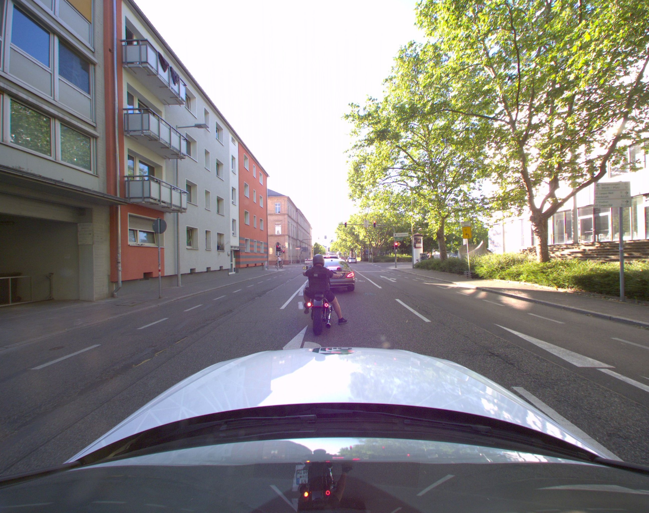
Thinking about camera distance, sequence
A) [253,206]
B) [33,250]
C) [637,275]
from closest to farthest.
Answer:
[637,275] → [33,250] → [253,206]

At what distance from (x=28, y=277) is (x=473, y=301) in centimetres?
1587

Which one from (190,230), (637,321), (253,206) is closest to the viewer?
(637,321)

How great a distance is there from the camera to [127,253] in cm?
1012

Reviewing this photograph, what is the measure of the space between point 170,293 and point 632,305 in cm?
1579

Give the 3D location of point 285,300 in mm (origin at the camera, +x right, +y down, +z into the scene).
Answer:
(-1560, 1618, 8678)

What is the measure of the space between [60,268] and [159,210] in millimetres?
4265

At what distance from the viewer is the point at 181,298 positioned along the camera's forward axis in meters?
10.1

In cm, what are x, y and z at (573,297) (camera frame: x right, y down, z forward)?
(804, 136, 800)

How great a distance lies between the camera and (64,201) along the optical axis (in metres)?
7.94

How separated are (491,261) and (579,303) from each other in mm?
6602

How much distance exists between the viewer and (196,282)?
598 inches

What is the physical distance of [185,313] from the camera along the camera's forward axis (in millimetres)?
7222

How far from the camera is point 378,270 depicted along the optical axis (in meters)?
25.0

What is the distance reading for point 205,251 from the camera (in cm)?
1625

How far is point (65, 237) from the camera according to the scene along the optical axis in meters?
9.06

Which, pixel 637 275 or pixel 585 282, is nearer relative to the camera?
pixel 637 275

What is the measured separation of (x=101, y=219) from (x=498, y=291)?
51.9 feet

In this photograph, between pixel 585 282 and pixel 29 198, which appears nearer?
pixel 29 198

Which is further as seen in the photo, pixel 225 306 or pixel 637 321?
pixel 225 306

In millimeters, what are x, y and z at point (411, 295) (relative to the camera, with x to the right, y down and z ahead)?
(3174, 1549, 9374)

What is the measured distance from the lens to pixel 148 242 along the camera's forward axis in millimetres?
11900

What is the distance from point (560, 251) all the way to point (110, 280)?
1048 inches
